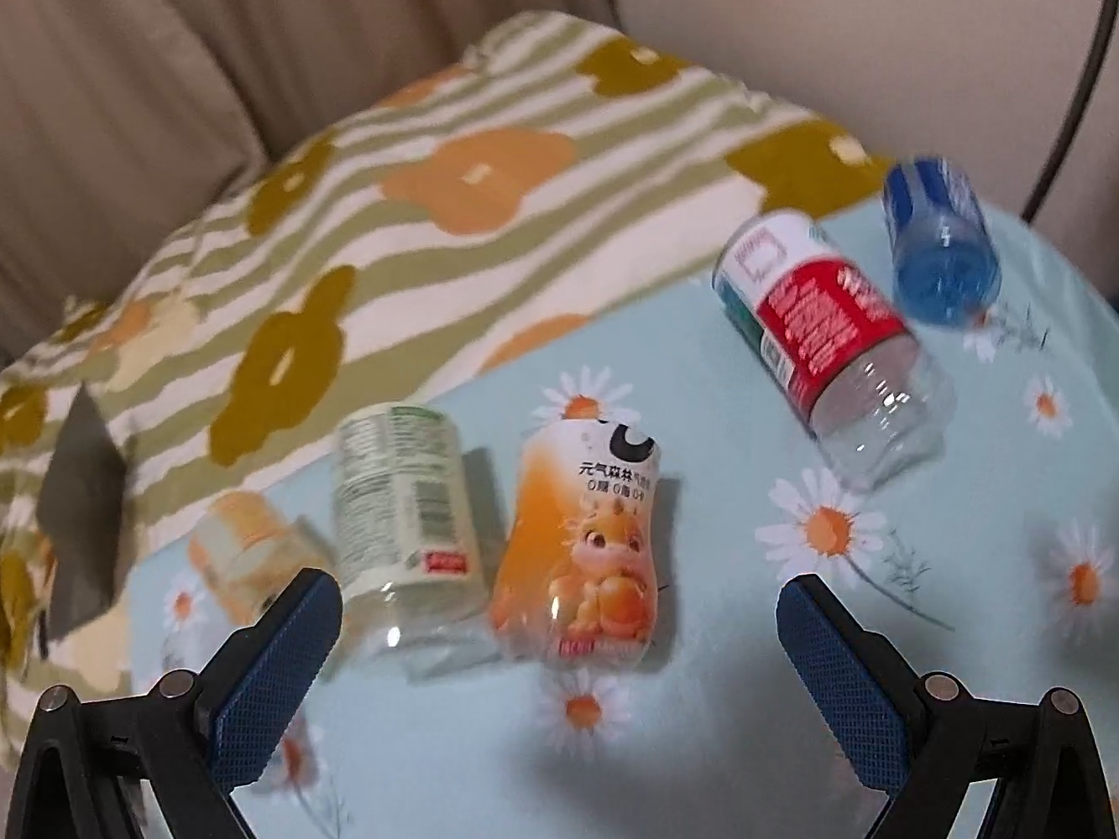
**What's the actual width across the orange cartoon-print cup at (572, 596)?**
About 5.0 centimeters.

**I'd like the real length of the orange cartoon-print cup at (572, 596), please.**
About 8.5 centimeters.

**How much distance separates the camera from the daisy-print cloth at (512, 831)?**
About 16.9 centimeters.

